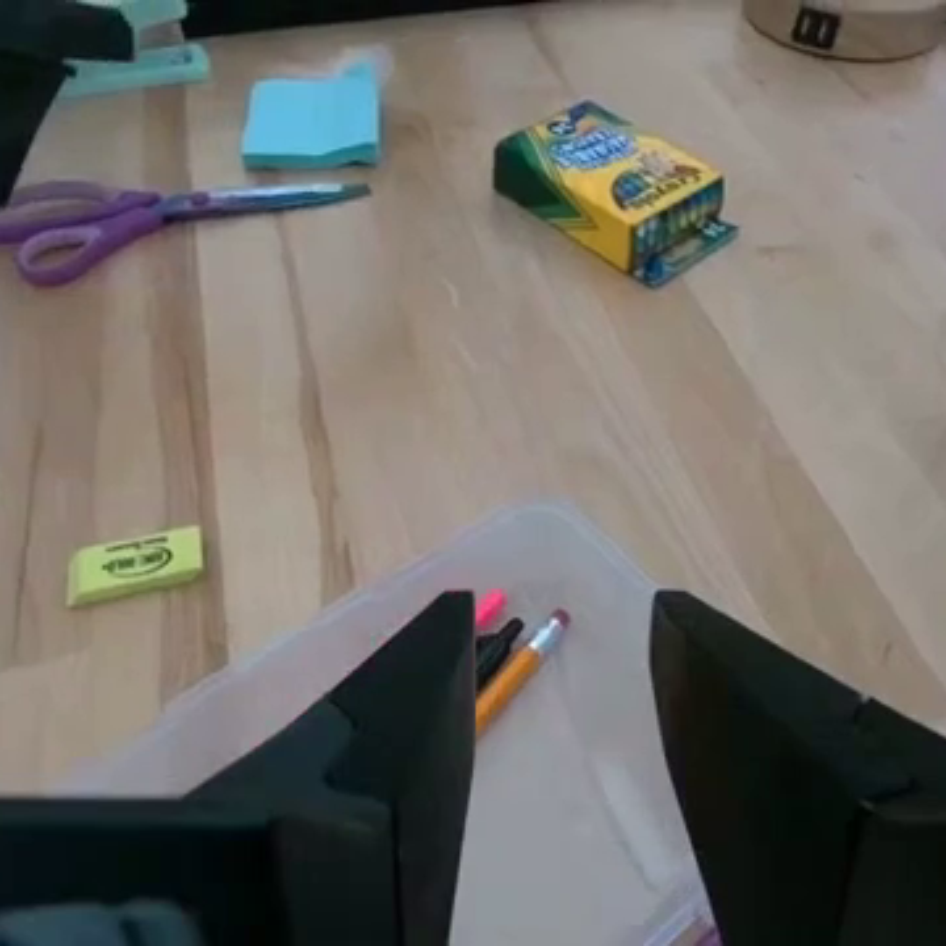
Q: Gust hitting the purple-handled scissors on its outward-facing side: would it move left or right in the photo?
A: right
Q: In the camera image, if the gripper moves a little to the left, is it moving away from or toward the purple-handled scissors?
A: toward
